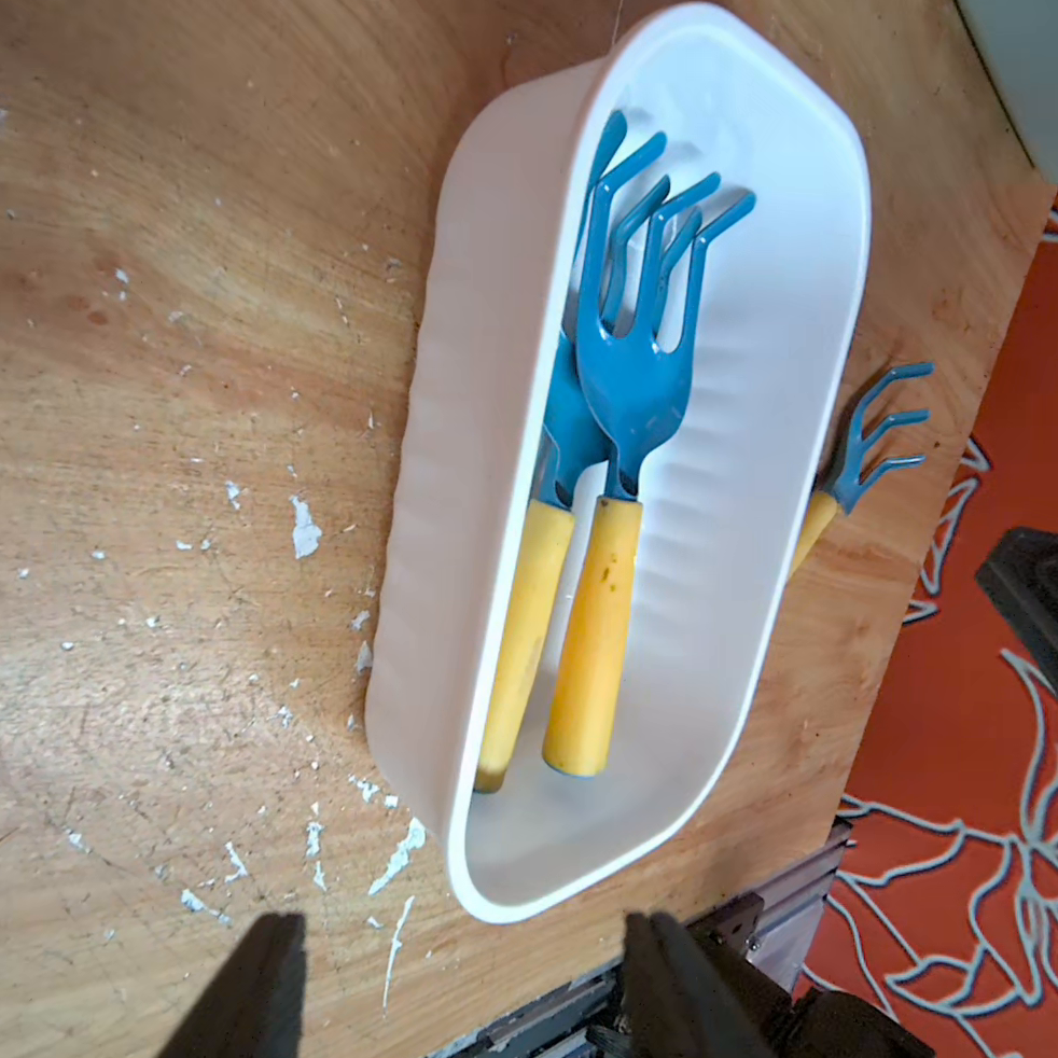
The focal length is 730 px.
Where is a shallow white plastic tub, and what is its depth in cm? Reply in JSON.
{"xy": [698, 83], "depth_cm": 20.1}
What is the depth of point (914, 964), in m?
0.695
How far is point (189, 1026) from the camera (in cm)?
7.3
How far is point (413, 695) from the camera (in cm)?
21.3
